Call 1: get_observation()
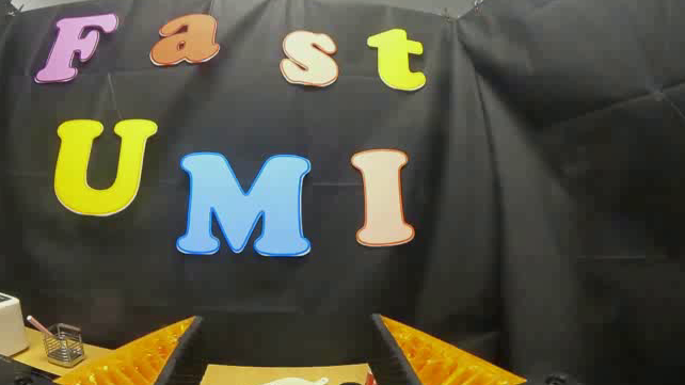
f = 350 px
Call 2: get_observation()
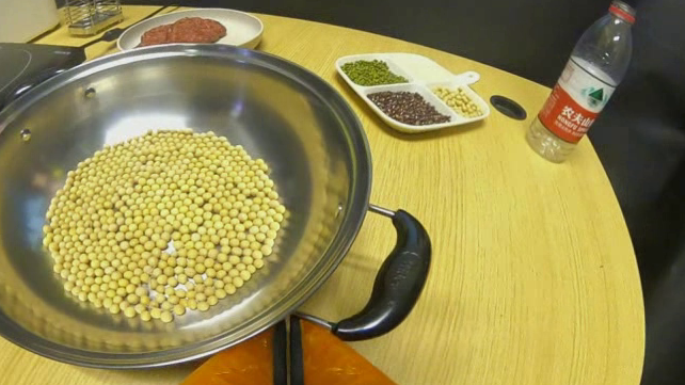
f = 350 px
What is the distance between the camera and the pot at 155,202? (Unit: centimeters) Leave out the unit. 20.0
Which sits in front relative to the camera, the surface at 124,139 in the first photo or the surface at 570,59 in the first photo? surface at 570,59 in the first photo
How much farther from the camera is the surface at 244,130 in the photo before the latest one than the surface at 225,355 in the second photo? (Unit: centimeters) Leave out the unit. 79.3
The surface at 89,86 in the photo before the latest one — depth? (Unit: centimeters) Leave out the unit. 81.1
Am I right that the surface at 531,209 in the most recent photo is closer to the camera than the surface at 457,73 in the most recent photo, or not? Yes
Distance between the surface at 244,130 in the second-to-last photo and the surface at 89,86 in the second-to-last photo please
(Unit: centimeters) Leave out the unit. 55.5
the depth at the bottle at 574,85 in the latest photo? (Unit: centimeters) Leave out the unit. 27.8
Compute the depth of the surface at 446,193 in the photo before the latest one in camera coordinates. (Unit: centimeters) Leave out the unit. 96.7
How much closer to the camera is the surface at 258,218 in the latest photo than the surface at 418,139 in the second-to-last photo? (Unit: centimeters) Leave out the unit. 79.6
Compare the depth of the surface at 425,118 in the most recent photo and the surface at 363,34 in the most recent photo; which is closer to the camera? surface at 425,118 in the most recent photo
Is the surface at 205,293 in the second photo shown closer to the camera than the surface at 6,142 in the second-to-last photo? Yes
